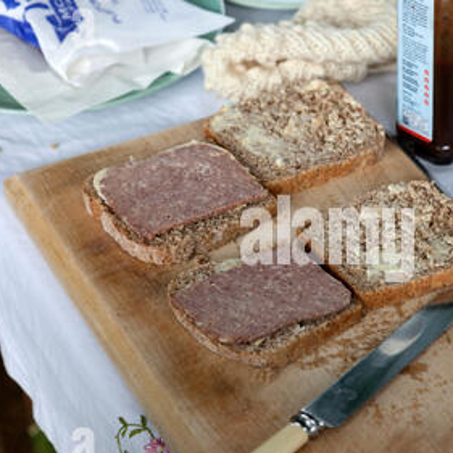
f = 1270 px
camera depth of the bread topped with pate at column 261, row 308: 0.739 metres
the slice of bread at column 271, row 342 observed depth: 0.720 metres
